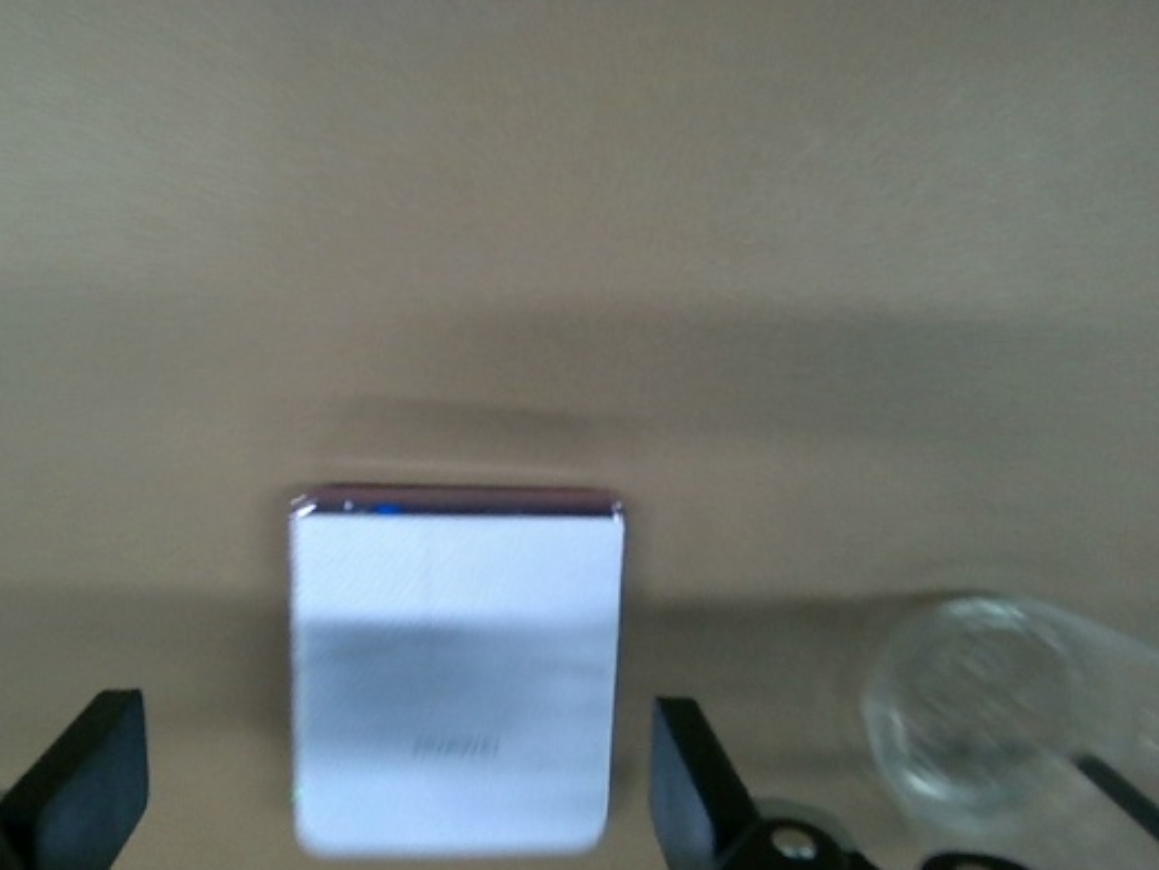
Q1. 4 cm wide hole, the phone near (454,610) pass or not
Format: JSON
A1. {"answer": false}

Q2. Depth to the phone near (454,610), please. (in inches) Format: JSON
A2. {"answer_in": 7.8}

